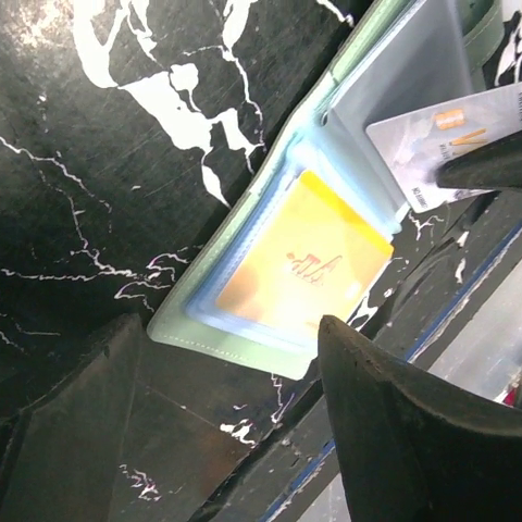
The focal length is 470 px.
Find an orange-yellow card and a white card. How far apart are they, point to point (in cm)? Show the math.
Orange-yellow card: at (309, 269), depth ≈ 18.0 cm
White card: at (437, 133), depth ≈ 16.7 cm
Gap in the image plane ≈ 6.6 cm
Depth gap = 18.0 − 16.7 = 1.3 cm
Total distance = √(gap in the image plane² + depth gap²) = √(6.6² + 1.3²) = 6.7 cm
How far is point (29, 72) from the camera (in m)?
0.10
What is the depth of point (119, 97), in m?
0.11
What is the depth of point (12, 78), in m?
0.10
